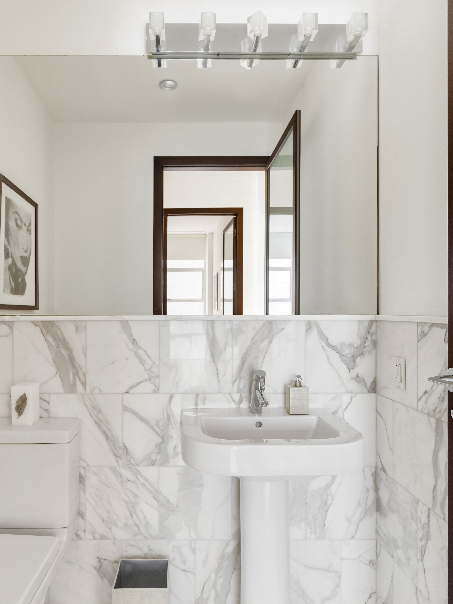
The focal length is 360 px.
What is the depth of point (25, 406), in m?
1.394
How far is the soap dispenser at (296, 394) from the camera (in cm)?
144.7
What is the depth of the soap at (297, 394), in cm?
144.7
